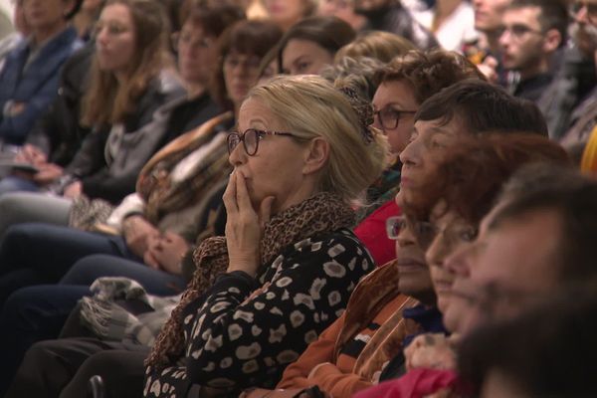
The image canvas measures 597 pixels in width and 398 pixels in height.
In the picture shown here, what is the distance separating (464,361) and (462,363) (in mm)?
30

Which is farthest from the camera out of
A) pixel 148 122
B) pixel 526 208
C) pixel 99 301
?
pixel 148 122

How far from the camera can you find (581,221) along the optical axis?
2824mm

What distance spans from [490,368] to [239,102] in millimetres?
5932

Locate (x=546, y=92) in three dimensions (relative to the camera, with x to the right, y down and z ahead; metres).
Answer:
(0.89, -0.38, 9.28)

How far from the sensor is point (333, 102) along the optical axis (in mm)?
5699

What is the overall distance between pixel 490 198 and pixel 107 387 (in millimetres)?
2241

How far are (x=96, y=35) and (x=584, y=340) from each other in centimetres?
962

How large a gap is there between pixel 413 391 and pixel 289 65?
14.8 feet

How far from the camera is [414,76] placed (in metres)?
6.31

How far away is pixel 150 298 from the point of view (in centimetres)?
725

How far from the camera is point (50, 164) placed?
1180cm

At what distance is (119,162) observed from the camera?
10.5m

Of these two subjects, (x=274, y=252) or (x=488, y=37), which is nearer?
(x=274, y=252)

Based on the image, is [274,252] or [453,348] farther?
[274,252]

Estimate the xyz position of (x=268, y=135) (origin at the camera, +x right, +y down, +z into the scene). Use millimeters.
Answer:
(-66, -138, 5656)

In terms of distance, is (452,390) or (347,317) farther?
(347,317)

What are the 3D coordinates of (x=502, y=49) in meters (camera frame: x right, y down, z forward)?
(0.78, -0.57, 9.88)

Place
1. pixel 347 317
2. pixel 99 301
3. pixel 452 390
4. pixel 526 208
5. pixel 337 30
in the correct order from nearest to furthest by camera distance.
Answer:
pixel 526 208, pixel 452 390, pixel 347 317, pixel 99 301, pixel 337 30

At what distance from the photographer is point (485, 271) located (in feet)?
9.73

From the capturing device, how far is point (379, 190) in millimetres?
6426

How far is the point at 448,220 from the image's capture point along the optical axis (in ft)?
13.3

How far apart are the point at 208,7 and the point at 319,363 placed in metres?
5.26
